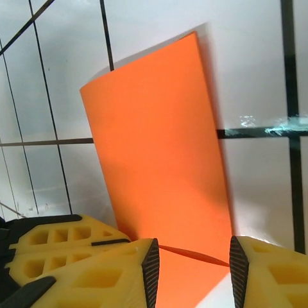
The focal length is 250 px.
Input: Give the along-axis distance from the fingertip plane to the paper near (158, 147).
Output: 50 millimeters ahead.
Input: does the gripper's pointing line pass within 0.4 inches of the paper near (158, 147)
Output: No.
